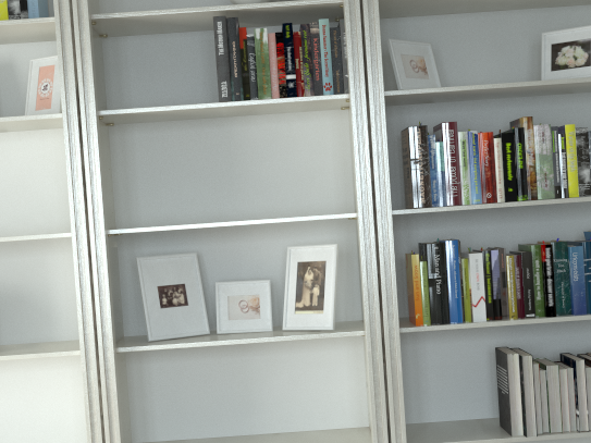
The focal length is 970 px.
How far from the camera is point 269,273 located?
3.65 metres

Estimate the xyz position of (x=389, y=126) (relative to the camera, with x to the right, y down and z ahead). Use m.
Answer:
(0.35, -0.36, 3.65)

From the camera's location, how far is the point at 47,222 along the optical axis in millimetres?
3623

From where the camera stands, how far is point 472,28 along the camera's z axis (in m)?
3.66

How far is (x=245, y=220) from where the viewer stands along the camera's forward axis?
10.9ft

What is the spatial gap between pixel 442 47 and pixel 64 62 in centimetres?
139

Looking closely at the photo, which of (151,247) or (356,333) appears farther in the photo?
(151,247)

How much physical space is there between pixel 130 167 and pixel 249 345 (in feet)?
2.66

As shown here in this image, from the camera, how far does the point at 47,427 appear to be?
3625mm

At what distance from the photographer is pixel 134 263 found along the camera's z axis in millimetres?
3632

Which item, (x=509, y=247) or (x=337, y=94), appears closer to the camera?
(x=337, y=94)

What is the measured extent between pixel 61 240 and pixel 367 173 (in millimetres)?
1201

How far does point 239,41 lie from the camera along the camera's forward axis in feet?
10.9

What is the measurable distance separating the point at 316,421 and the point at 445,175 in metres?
1.06

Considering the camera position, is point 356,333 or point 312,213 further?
point 312,213

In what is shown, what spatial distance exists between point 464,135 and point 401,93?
267 millimetres

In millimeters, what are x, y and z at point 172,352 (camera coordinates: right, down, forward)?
(-466, 495, 3636)

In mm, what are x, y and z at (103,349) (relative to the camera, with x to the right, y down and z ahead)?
(-652, 437, 3259)

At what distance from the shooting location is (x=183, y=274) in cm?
352

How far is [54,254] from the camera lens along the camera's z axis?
3.62 meters

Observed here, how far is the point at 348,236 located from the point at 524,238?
0.66 meters
